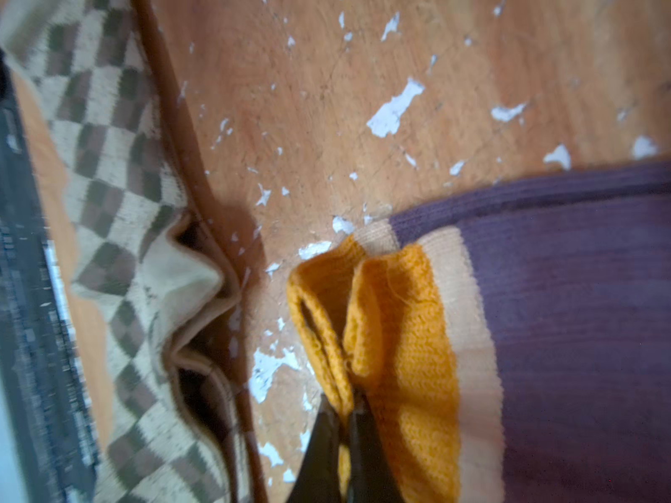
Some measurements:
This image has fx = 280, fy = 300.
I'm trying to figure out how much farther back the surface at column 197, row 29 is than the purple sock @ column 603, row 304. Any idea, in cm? 5.4
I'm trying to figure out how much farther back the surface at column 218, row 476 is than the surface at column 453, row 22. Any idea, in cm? 4.5
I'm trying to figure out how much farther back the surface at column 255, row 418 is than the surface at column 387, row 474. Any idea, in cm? 6.7
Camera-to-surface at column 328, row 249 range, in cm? 10.6
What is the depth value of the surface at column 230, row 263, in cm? 12.6
